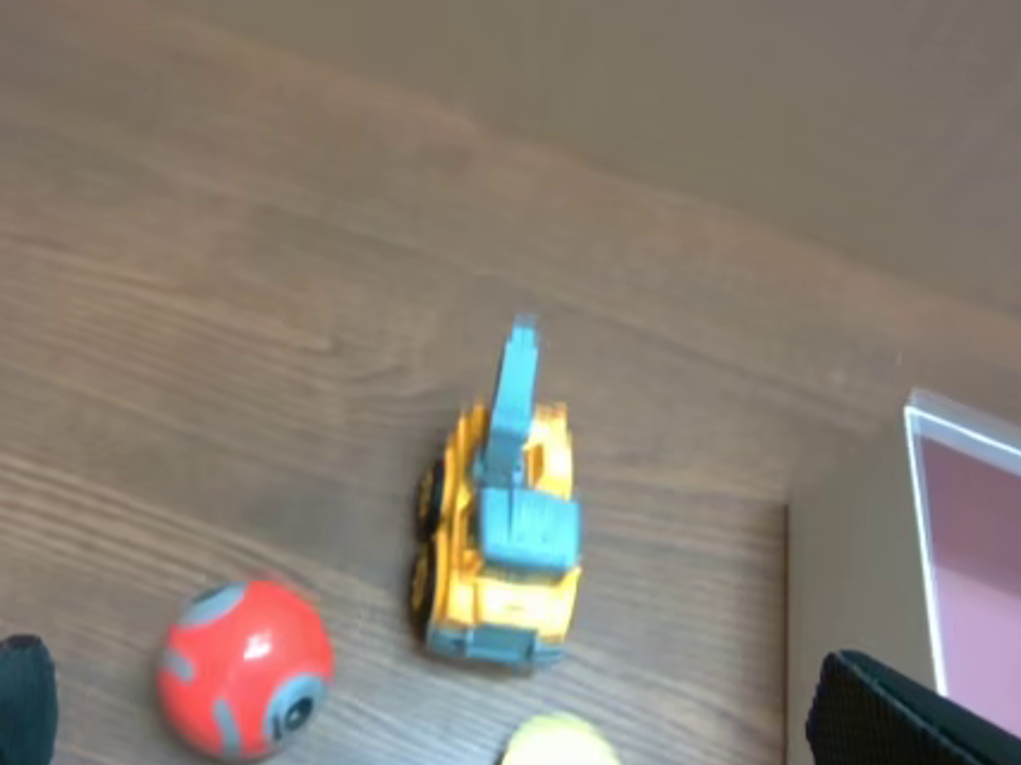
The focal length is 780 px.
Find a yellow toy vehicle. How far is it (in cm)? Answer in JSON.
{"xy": [496, 567], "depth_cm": 28.8}
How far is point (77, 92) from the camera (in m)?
0.477
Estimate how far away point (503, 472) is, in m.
0.307
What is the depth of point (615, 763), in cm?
30.9
